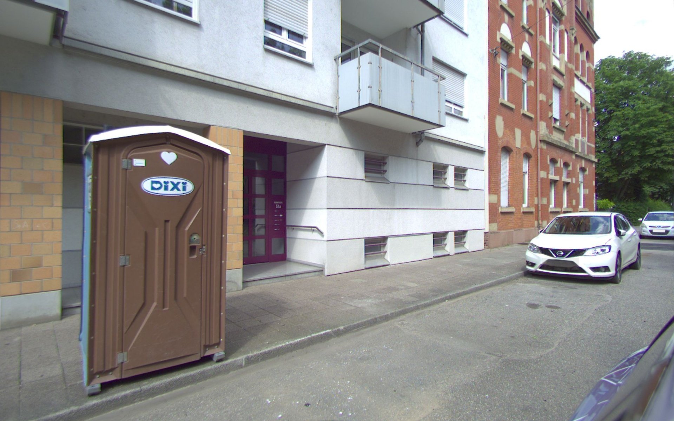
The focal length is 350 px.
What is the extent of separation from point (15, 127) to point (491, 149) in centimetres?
1315

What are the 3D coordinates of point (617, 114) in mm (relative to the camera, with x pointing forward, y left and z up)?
(32740, -26764, 8333)

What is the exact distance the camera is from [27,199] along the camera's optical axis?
4.39 metres

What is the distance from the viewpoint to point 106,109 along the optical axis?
5.09m

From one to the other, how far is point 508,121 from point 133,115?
13.3 meters

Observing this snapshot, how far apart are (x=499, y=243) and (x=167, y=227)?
41.6 ft

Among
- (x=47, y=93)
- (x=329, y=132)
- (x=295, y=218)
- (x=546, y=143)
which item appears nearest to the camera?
(x=47, y=93)

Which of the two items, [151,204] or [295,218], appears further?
[295,218]

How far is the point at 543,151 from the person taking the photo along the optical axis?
16.2 metres

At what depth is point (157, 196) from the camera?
3.10 m

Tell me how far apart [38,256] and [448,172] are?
10.1 metres

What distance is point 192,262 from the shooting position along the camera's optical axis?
23.0ft

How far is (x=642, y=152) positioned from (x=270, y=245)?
3797cm

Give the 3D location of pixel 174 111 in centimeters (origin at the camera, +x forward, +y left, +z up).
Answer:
(557, 253, 146)

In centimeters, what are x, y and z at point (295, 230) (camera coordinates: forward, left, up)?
(856, 91, -57)

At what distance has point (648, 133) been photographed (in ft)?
119

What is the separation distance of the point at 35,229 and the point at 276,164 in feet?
18.1

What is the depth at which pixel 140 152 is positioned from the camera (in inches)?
118

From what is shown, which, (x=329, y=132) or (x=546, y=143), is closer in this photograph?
(x=329, y=132)

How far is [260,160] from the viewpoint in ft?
32.6

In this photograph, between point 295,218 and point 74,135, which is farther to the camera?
point 295,218

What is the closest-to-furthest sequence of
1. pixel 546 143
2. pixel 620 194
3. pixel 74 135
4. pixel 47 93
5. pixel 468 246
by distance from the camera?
1. pixel 47 93
2. pixel 74 135
3. pixel 468 246
4. pixel 546 143
5. pixel 620 194

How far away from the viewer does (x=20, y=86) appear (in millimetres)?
4335
